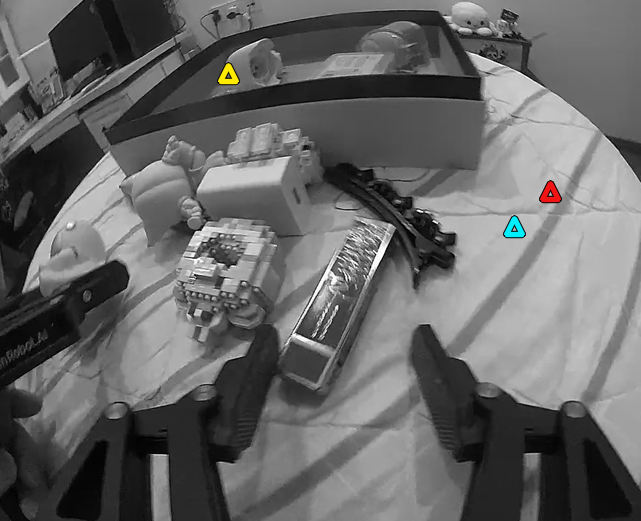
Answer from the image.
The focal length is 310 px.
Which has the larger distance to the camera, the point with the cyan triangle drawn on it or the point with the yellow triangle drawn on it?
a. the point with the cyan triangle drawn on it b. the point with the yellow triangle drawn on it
b.

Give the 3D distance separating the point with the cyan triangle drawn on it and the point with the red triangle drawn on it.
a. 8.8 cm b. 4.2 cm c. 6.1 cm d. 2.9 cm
b.

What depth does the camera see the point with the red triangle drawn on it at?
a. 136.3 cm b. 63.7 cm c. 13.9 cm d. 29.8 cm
c.

